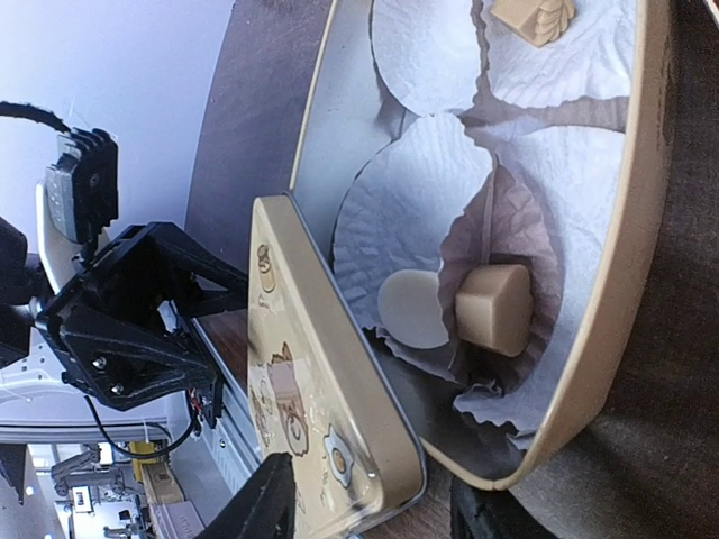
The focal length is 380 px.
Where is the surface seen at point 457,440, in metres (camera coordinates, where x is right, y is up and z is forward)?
(0.023, -0.042, 0.085)

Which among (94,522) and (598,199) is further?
(94,522)

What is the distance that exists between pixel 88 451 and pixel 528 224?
135.1cm

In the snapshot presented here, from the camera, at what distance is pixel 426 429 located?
0.089m

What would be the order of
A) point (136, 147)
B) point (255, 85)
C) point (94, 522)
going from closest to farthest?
point (255, 85) < point (136, 147) < point (94, 522)

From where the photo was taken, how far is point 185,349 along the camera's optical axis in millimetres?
164

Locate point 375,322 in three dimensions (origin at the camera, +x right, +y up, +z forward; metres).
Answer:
(0.004, -0.022, 0.147)

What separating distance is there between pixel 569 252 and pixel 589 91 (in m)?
0.047

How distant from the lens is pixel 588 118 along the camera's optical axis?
0.300 feet

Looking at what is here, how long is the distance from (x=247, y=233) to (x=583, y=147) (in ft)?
0.879

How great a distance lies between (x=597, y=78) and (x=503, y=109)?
0.034m

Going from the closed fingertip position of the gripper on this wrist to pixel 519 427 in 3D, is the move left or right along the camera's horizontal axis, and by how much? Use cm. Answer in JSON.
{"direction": "right", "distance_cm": 3.9}

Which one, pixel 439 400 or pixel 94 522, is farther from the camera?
pixel 94 522

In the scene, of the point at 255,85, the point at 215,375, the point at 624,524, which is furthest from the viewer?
the point at 255,85

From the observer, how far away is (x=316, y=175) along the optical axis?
0.144 m

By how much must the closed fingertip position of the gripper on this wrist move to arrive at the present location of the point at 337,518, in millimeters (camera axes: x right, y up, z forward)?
(-10, -22, 6)

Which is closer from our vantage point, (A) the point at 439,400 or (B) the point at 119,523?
(A) the point at 439,400

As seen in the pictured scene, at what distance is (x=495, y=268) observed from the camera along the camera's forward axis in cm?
10.7

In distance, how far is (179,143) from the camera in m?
0.526

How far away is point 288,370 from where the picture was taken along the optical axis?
0.397 ft

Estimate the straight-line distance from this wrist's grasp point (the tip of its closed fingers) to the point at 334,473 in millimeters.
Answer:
12

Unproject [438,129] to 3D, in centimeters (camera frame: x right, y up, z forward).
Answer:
(2.7, 5.0, 13.1)

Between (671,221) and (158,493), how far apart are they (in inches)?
29.35

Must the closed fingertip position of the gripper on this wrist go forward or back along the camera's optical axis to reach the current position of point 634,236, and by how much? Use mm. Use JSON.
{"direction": "back", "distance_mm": 31}

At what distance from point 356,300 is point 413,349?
38mm

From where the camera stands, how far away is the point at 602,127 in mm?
89

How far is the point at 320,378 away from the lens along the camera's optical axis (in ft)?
0.317
